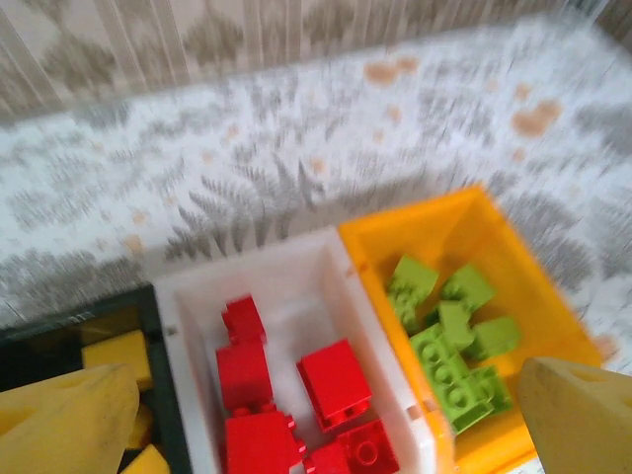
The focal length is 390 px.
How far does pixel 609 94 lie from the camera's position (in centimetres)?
47.3

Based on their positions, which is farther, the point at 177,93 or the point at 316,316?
the point at 177,93

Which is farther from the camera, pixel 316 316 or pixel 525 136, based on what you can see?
pixel 525 136

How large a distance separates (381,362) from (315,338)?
0.088 metres

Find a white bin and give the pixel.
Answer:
[296, 276]

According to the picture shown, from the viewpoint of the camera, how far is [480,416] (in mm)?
251

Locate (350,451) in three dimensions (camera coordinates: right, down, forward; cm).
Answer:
(1.9, 13.4, 23.9)

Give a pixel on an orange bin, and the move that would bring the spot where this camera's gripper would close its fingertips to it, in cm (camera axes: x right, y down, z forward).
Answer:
(474, 227), offset (11.7, -4.2, 20.0)

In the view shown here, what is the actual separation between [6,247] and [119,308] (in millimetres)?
176

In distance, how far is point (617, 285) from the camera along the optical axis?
0.343 metres

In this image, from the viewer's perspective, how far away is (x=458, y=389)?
0.254 m

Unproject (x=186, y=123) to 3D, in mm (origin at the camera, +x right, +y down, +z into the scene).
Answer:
(-139, -119, 400)

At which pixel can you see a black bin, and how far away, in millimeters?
(164, 395), 203 millimeters

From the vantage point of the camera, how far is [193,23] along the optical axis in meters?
0.407

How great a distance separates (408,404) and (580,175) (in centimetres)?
34.0

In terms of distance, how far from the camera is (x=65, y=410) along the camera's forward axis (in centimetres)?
7.0

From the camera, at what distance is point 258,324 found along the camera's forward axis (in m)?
0.269

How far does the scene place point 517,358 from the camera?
0.290 m

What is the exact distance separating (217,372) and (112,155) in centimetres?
24.2

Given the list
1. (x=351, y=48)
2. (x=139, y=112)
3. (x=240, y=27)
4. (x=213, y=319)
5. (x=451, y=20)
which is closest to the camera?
(x=213, y=319)
